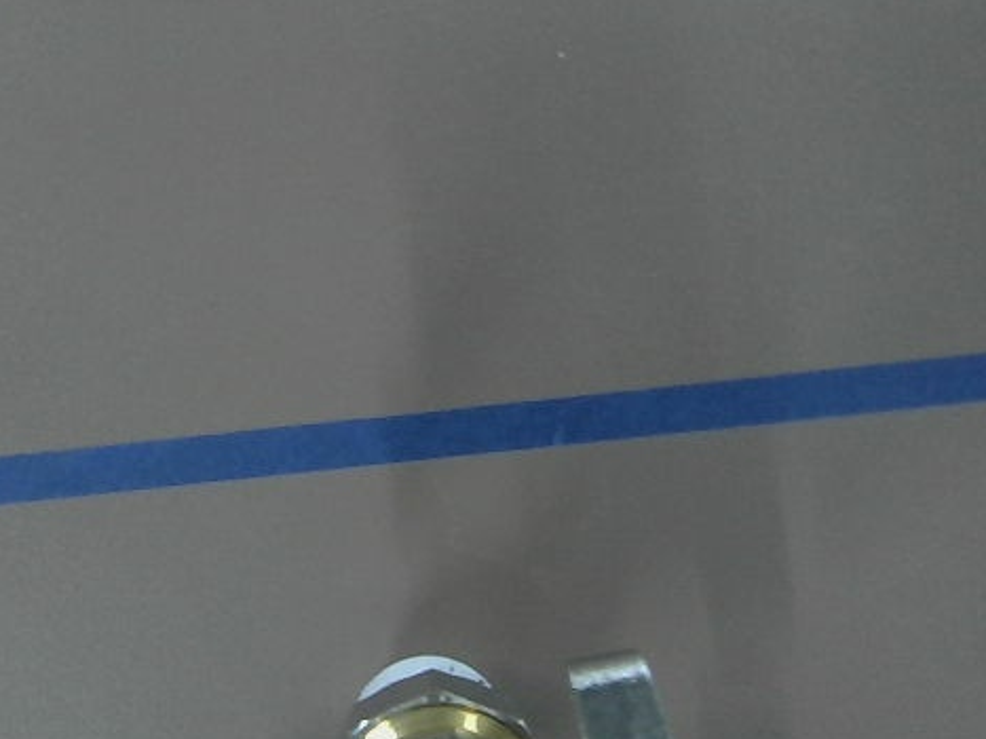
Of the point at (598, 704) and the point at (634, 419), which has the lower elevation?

the point at (634, 419)

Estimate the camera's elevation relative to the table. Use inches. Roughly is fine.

8 inches

